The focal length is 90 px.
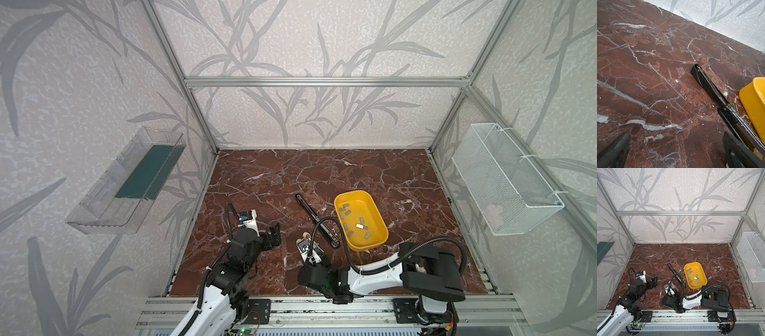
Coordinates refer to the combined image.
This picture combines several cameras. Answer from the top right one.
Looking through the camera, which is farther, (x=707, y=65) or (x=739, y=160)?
(x=707, y=65)

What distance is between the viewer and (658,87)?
23.3cm

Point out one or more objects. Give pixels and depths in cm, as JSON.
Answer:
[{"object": "black stapler", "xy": [713, 90], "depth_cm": 27.0}]

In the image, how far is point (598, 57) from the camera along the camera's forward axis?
208 mm

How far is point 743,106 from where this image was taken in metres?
0.33

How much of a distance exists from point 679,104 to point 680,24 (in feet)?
1.15

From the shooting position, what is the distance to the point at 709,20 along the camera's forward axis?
52.9 cm

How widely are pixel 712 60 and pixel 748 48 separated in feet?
1.25

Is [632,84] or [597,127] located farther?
[632,84]

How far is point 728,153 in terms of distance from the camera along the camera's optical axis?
8.7 centimetres

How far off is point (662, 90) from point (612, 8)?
324mm

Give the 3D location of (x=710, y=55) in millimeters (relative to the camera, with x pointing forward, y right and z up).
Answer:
(399, 122, 111)

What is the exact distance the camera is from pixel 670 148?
0.18 m

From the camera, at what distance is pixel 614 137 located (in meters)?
0.16

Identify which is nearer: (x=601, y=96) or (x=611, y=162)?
(x=611, y=162)

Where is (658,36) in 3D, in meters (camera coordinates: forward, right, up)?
(0.327, -0.081, 0.156)

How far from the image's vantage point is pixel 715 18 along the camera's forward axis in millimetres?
522

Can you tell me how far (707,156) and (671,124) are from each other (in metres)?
0.10
